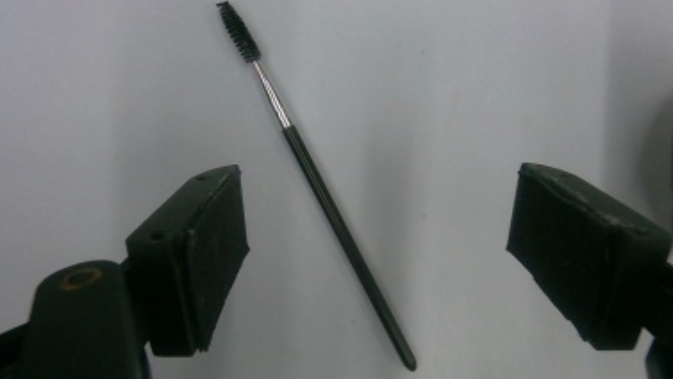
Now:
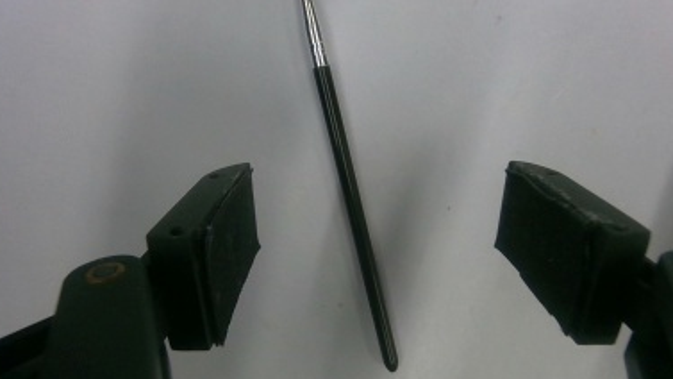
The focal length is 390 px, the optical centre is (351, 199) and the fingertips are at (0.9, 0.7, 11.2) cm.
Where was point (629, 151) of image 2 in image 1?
[563, 133]
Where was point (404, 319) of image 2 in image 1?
[411, 322]
